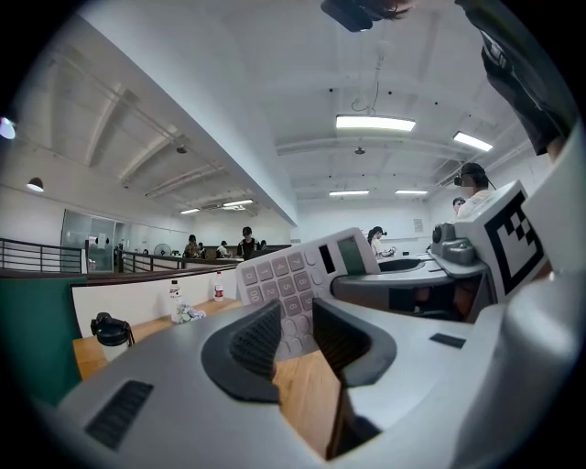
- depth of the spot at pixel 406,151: 2.5 m.
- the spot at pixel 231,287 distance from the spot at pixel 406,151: 4.4 m.
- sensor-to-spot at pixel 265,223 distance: 5.2 m.
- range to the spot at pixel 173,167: 2.9 m.
